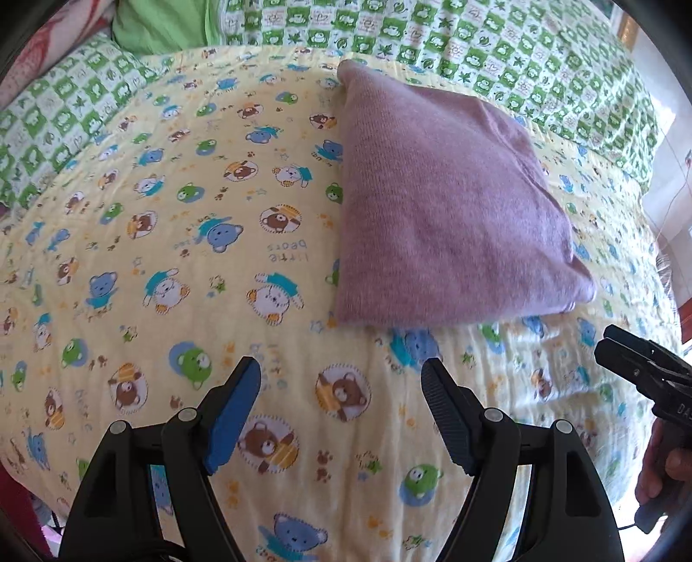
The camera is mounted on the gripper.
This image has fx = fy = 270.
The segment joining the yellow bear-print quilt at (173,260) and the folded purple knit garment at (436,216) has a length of 0.175 m.
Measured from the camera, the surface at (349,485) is 0.108 m away.
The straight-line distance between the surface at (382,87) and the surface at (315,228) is 0.140 m.
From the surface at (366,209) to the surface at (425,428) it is 0.129 m.
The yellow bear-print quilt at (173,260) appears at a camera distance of 0.158 m.
